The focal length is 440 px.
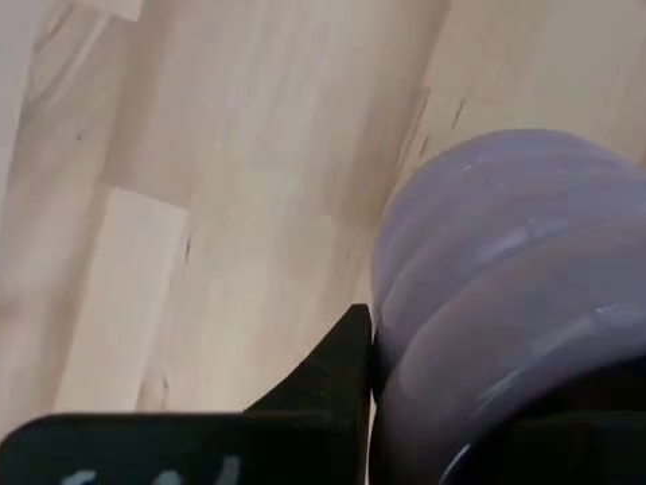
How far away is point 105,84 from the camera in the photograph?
21.7cm

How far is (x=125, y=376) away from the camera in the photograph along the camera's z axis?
0.771 ft

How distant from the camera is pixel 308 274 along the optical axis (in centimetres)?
22.0

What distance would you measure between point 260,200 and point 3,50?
0.468 ft

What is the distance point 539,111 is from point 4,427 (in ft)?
1.05

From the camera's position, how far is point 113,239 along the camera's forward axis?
0.23 m

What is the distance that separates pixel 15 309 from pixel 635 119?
12.75 inches

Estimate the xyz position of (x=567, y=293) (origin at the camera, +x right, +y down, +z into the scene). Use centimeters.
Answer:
(3.6, 0.7, 6.2)

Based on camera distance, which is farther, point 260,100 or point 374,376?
point 260,100

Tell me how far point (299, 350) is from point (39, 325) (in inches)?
5.38

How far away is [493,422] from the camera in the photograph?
0.06m

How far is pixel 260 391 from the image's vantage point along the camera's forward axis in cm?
23.0

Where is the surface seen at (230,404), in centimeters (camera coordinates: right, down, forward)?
(-4.8, 8.5, 23.2)

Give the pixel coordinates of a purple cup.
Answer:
(460, 284)

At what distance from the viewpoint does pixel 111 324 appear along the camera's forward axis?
23.2 cm

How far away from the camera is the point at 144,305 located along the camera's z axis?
0.23m

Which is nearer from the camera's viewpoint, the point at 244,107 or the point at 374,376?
the point at 374,376

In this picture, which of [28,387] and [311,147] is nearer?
[311,147]
